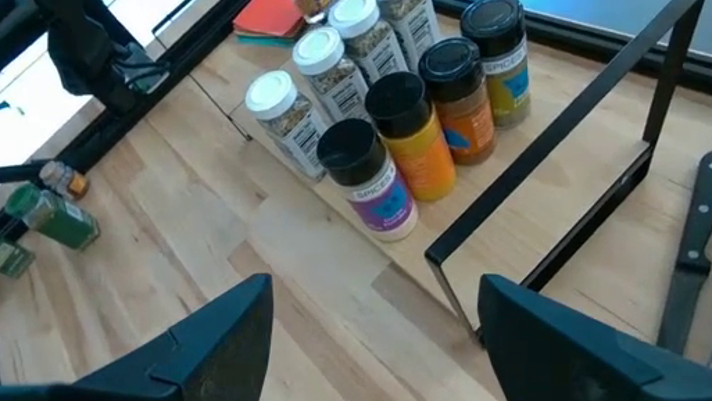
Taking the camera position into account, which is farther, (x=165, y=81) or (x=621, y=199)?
(x=165, y=81)

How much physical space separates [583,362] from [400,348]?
33.1 cm

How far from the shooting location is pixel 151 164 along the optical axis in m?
0.656

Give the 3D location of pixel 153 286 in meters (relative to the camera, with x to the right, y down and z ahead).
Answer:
(-0.245, 0.104, 0.528)

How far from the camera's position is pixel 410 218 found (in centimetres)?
37.5

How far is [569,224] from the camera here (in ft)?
1.119

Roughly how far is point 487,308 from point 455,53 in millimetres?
260

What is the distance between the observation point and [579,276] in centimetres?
36.2

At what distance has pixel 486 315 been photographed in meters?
0.101

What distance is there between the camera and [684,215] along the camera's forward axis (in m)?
0.358

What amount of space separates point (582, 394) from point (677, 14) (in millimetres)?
248

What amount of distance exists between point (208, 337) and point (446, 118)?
0.999ft

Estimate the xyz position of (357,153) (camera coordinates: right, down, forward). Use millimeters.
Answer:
(1, -31, 303)

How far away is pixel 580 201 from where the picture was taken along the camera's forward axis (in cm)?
34.7

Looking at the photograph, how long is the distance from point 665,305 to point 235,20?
69.3 cm

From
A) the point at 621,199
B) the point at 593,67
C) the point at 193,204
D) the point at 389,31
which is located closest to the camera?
the point at 621,199

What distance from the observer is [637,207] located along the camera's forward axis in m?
0.373

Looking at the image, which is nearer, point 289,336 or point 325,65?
point 325,65

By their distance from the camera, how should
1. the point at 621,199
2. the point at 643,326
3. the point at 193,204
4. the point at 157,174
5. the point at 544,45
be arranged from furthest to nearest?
1. the point at 157,174
2. the point at 193,204
3. the point at 544,45
4. the point at 621,199
5. the point at 643,326

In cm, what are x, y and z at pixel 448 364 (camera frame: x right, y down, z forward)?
(7.5, 13.3, 36.3)

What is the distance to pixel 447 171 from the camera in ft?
1.226

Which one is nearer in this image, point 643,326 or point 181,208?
point 643,326

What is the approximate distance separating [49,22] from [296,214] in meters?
0.419
